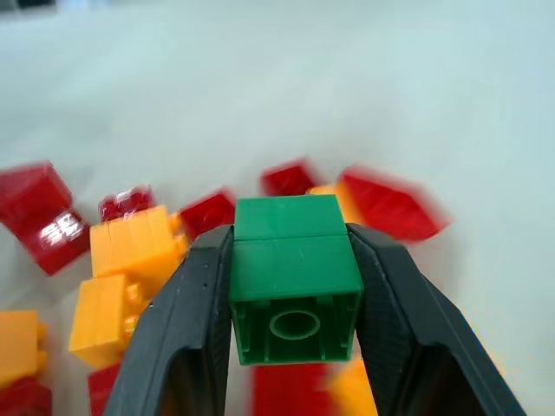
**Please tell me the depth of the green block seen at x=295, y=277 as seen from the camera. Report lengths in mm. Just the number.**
78

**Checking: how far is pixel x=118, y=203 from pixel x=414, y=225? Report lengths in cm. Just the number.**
15.7

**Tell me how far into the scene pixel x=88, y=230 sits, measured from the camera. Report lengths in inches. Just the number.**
7.3

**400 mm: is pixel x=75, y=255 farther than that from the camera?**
no

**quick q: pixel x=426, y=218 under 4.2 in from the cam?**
no

